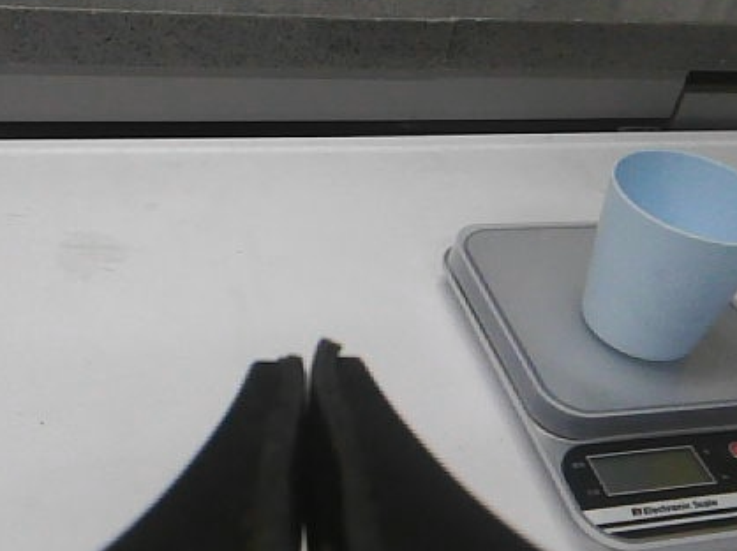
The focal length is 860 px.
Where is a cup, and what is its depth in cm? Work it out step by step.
Location: (639, 286)
Edge pixels: (621, 351), (715, 162)
Span in pixels = √((715 − 621)² + (351 − 162)²) = 211 px
True span ≈ 10.4 cm
Depth = focal length × true span ÷ span in pixels = 860 × 10.4 ÷ 211 = 42.4 cm
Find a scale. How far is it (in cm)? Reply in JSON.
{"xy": [697, 448], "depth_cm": 40.5}
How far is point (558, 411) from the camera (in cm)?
39.8
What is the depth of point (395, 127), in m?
0.67
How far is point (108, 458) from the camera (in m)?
0.39
